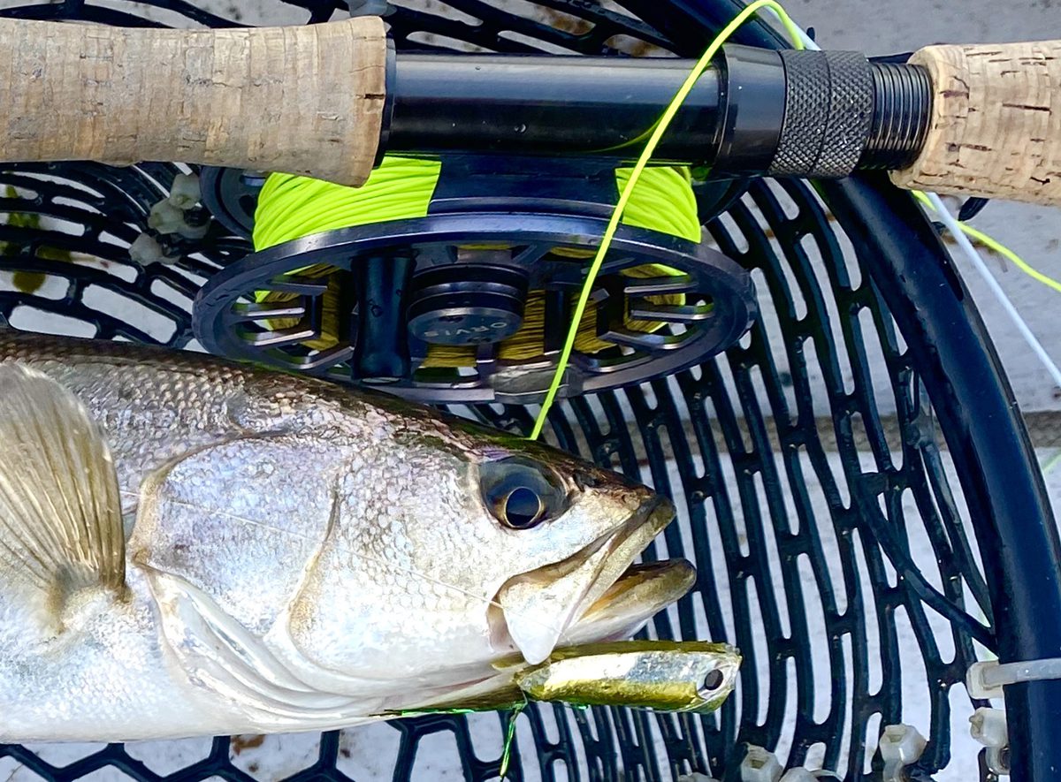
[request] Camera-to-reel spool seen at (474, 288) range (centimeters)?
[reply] It's roughly 29.1 cm from the lens.
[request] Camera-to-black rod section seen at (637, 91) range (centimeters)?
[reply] It's roughly 26.3 cm from the lens.
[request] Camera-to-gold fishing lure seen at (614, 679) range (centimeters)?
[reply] It's roughly 27.6 cm from the lens.
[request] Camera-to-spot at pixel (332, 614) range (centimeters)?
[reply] It's roughly 27.8 cm from the lens.
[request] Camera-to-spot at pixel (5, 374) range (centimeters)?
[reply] It's roughly 28.4 cm from the lens.
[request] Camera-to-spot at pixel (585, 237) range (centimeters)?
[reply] It's roughly 27.3 cm from the lens.
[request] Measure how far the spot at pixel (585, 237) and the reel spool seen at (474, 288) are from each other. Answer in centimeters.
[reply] The distance is about 2.9 cm.
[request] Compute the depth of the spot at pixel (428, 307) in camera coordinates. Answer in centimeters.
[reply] 29.4 cm.
